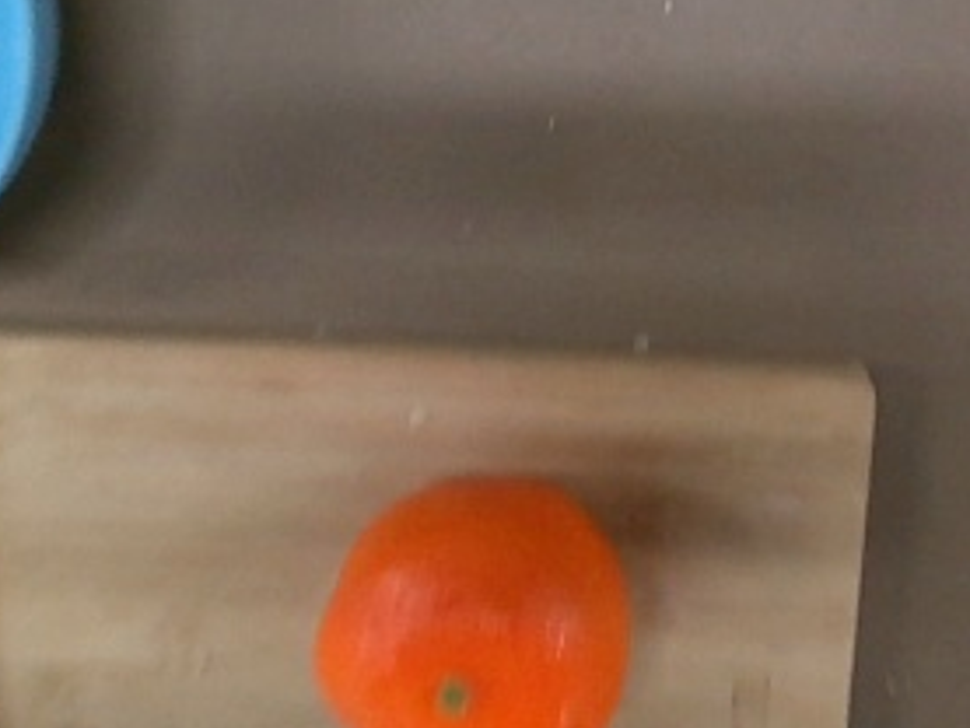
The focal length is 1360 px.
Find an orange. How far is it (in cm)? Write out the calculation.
Location: (474, 617)
Opposite edges: (316, 637), (628, 637)
Size in the image = 628 − 316 = 312 px
Physical size ≈ 7.1 cm
Distance = focal length × physical size ÷ size in the image = 1360 × 7.1 ÷ 312 = 30.9 cm
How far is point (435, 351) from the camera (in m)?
0.348
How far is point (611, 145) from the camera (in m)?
0.343
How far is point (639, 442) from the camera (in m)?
0.347
